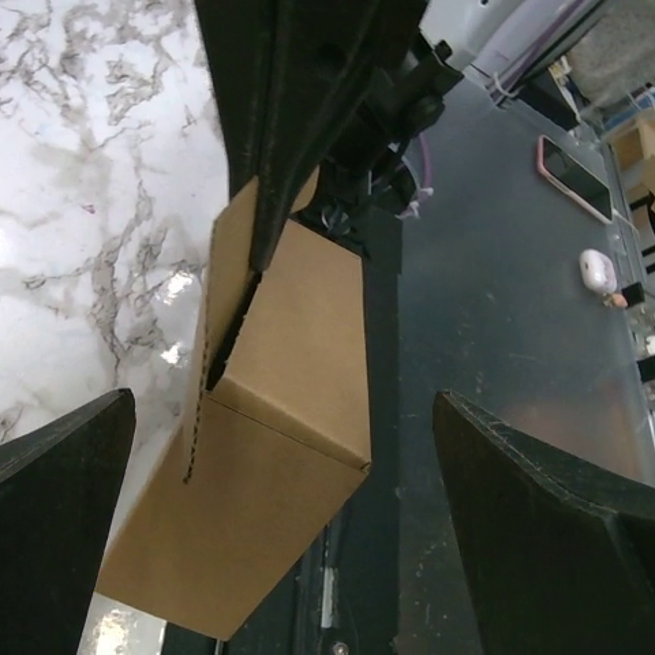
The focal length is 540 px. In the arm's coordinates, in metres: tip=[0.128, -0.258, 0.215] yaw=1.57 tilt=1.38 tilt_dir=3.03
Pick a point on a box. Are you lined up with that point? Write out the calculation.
Box: at (268, 456)
Going straight down, the gripper lands at: (280, 401)
Offset right in the picture ≈ -0.003 m
Offset up in the picture ≈ -0.015 m
Picture right, in the arm's axes = (cos(yaw), sin(yaw)) = (cos(1.57), sin(1.57)) = (0.001, 1.000)
Picture up, in the arm's axes = (-sin(yaw), cos(yaw)) = (-1.000, 0.001)
Move = offset right * picture right + offset up * picture up = -0.003 * (0.001, 1.000) + (-0.015) * (-1.000, 0.001) = (0.015, -0.003) m
New position = tip + move = (0.128, -0.258) + (0.015, -0.003) = (0.143, -0.261) m
Distance to move = sqrt(0.015^2 + (-0.003)^2) = 0.015 m
Lined up (within 0.02 m)? 0.015 < 0.02, so yes
